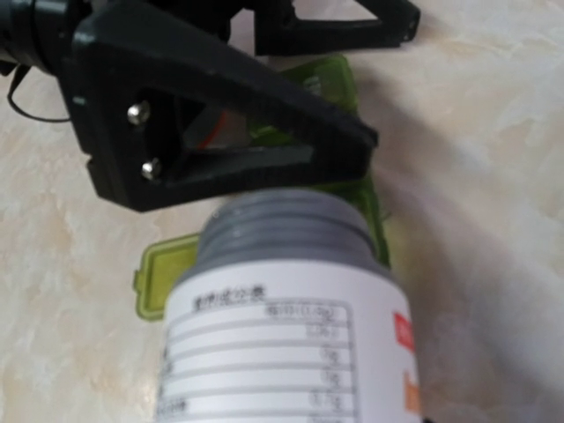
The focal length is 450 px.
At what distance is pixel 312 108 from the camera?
109 millimetres

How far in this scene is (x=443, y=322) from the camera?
125 mm

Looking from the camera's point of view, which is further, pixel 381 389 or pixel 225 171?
pixel 225 171

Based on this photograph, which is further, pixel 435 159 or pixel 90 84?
pixel 435 159

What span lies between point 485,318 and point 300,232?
0.07 m

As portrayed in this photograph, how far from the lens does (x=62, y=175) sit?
24.0 centimetres

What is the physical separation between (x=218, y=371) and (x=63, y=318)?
150mm

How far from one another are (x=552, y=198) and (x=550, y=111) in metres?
0.04

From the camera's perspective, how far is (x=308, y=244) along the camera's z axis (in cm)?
8.2

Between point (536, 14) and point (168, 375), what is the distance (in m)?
0.20

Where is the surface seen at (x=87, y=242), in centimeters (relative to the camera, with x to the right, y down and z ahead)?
(-9.0, 1.5, 20.3)

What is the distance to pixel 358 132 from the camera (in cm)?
11.2

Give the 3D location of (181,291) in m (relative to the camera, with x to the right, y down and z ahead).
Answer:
(-0.017, 0.014, 0.079)

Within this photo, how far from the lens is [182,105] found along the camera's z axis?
16.2cm

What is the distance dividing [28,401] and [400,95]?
7.96 inches

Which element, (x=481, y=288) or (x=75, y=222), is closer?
(x=481, y=288)

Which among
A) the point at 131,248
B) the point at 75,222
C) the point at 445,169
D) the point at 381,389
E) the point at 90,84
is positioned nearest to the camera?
the point at 381,389

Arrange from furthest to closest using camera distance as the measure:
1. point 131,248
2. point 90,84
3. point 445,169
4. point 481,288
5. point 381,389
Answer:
point 131,248
point 445,169
point 481,288
point 90,84
point 381,389

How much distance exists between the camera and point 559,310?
0.371ft

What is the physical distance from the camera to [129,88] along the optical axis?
0.11 m

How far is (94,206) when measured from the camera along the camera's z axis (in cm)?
21.4

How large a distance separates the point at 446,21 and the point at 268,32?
0.266 ft

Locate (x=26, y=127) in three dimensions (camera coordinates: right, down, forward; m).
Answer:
(-0.177, -0.060, 0.291)
